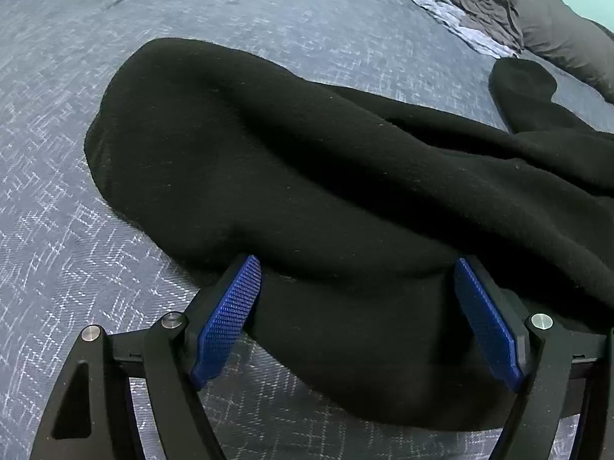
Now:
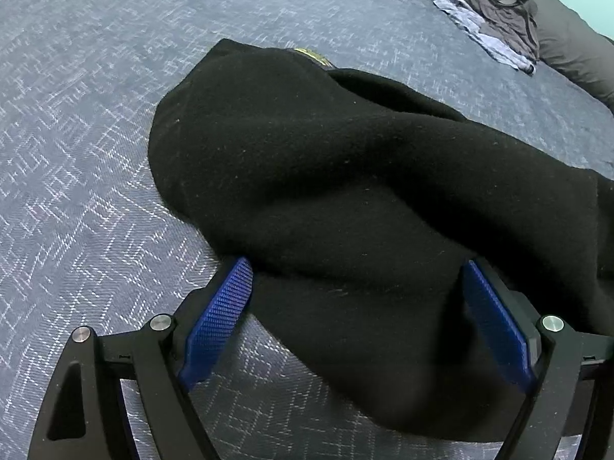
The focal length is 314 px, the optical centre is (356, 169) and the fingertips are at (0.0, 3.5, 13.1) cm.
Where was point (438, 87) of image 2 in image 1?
[412, 81]
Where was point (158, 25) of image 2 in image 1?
[137, 44]
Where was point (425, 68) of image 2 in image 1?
[400, 64]
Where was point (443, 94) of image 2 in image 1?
[418, 88]
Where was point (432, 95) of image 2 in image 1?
[406, 91]
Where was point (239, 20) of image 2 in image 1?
[214, 32]
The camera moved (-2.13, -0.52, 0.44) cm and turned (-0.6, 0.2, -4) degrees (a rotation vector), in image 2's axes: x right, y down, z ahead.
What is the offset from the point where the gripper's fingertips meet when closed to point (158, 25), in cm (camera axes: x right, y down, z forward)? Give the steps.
Same point in image 1: (137, 44)
Lens distortion: too large to triangulate
Depth ≈ 22.5 cm
Right of the camera ≈ -18.4 cm
Down from the camera ≈ -13.4 cm
Offset = (right, down, depth) − fingertips = (-18.4, -13.4, 22.5) − (0.0, 3.5, 13.1) = (-18.4, -16.9, 9.4) cm
Is that point where the fingertips would close? no
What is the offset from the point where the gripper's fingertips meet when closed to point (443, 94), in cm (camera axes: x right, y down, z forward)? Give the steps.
Same point in image 1: (418, 88)
Lens distortion: too large to triangulate
Depth ≈ 31.5 cm
Right of the camera ≈ 9.1 cm
Down from the camera ≈ -8.0 cm
Offset = (right, down, depth) − fingertips = (9.1, -8.0, 31.5) − (0.0, 3.5, 13.1) = (9.1, -11.5, 18.4) cm
Is that point where the fingertips would close? no
